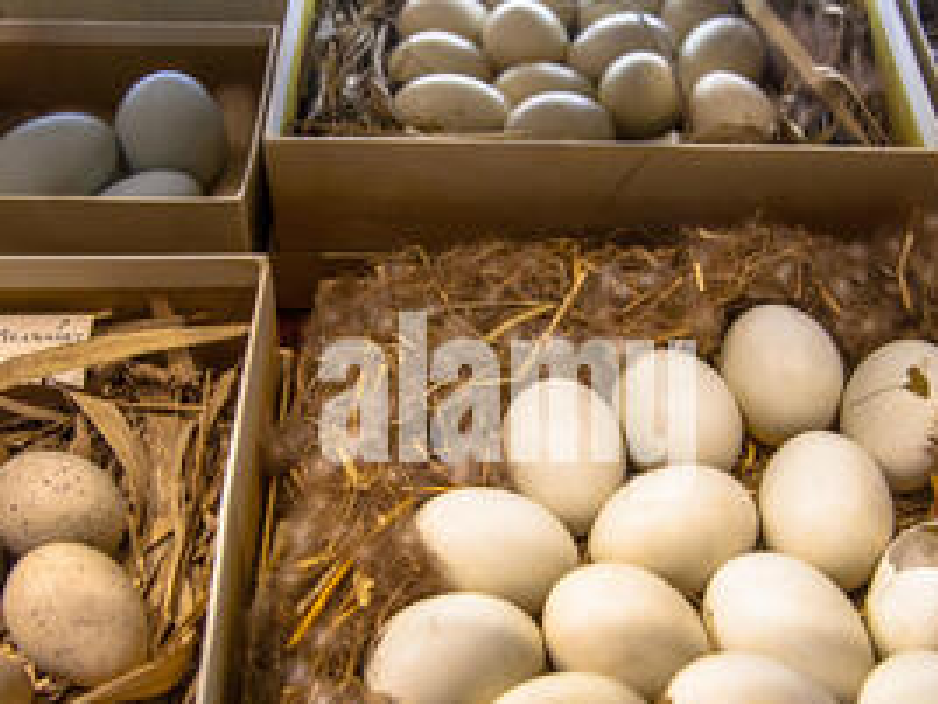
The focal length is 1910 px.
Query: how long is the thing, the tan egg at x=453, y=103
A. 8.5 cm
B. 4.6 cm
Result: B.
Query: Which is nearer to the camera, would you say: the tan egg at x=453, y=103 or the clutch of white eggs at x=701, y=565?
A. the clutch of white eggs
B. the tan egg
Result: A.
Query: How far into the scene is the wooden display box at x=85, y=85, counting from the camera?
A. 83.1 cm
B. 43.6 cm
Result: A.
